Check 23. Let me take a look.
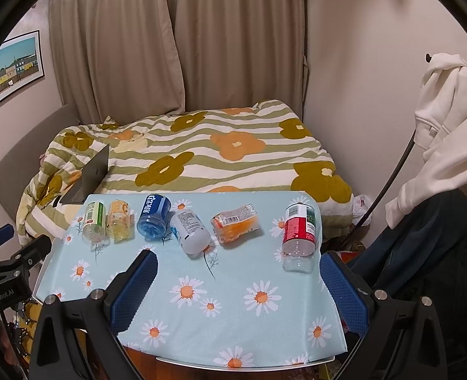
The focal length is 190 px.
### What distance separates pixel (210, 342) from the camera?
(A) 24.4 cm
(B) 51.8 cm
A

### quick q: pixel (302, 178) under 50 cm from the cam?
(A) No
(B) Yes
A

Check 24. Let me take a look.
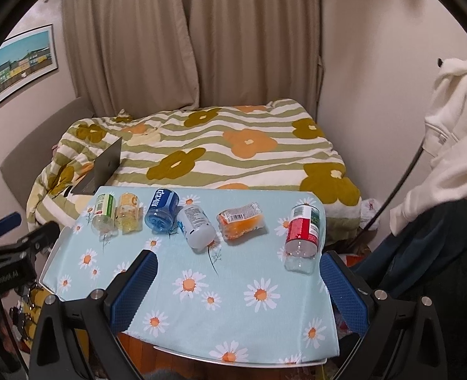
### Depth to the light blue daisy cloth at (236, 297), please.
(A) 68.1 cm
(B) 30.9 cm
B

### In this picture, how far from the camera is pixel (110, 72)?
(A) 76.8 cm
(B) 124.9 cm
B

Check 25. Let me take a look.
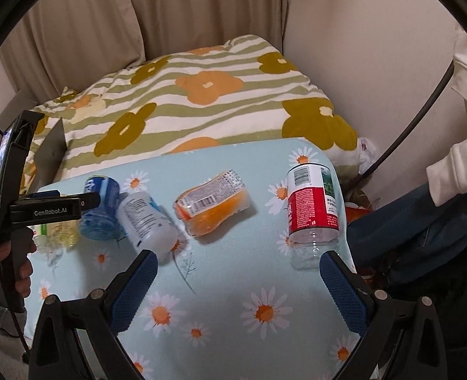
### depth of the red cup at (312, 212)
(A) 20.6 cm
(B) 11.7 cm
A

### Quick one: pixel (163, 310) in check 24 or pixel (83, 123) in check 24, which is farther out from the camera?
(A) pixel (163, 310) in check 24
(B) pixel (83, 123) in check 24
B

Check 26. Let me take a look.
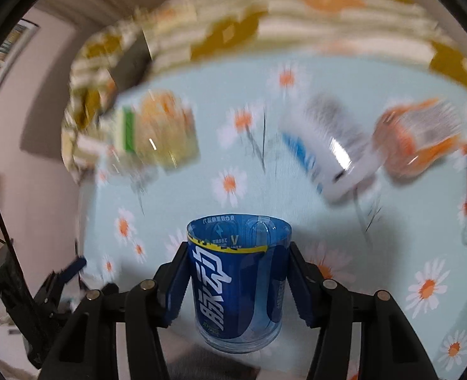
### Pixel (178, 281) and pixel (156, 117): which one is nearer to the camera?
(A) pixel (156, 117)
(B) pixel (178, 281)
B

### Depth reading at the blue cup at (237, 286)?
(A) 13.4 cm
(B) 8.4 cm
B

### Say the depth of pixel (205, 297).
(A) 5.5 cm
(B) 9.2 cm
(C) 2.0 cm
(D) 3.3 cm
B

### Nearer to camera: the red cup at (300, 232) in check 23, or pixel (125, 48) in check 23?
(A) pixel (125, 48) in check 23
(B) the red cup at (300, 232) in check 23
B

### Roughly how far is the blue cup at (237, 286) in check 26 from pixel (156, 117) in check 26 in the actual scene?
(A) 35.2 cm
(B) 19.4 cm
B

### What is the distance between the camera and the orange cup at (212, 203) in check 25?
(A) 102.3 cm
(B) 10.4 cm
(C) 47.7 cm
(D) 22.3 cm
D

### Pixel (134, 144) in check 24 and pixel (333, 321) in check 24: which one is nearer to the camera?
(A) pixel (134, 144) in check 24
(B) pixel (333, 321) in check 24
B

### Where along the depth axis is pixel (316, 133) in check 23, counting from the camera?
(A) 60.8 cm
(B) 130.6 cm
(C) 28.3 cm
B

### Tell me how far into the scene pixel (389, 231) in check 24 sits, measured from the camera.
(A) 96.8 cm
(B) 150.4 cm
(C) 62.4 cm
C

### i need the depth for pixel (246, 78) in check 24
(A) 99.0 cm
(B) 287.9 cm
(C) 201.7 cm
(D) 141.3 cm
D

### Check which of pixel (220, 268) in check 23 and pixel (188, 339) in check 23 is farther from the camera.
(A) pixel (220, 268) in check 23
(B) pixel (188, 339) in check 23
A

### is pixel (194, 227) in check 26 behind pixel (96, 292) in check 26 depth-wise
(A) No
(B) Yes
B

